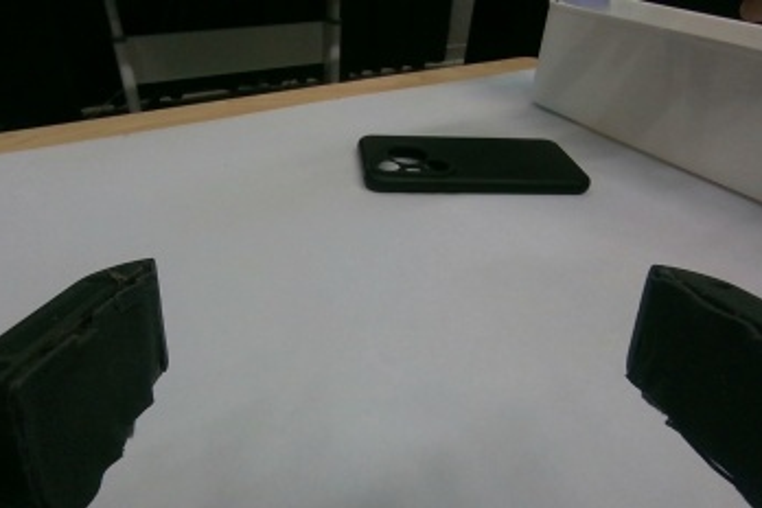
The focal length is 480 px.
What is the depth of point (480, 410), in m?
0.192
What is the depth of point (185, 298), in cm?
23.4
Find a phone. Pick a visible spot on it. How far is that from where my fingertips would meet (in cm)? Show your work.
Where the fingertips would meet: at (394, 272), depth ≈ 11.2 cm
Phone: at (412, 165), depth ≈ 34.6 cm
Ahead = object depth - fingertip depth = 34.6 - 11.2 = 23.4 cm
Right of the fingertips ≈ 3.4 cm
Down from the fingertips ≈ -7.4 cm
Total distance = √(ahead² + right² + down²) = √(23.4² + 3.4² + (-7.4)²) = 24.8 cm
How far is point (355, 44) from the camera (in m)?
2.363
